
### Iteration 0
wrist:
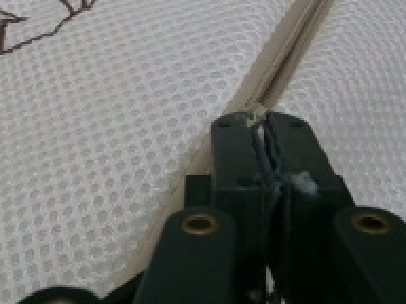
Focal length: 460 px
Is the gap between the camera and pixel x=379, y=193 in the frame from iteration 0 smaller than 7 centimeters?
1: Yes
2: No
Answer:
2

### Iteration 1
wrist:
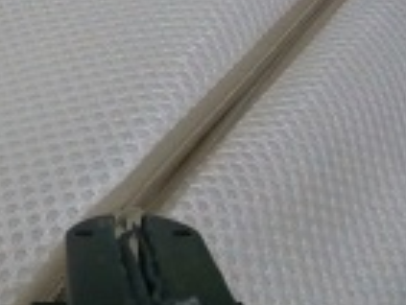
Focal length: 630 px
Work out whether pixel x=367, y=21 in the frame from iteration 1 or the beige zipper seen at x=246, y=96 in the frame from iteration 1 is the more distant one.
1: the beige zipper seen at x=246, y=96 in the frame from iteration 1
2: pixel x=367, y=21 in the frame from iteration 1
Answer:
2
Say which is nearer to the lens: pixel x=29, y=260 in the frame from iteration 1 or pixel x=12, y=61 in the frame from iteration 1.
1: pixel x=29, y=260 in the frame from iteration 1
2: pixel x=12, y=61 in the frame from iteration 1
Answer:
1
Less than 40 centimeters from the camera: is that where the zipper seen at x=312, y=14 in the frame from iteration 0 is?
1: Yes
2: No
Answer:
1
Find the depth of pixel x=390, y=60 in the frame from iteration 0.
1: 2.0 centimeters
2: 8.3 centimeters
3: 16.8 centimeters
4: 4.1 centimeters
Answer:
3
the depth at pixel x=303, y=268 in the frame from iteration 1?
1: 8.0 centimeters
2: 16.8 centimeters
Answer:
2
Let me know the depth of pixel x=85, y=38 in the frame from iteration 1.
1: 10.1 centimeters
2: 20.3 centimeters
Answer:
2
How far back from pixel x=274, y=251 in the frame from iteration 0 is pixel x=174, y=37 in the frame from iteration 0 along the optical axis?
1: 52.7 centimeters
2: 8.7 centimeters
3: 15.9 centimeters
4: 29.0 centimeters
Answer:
2
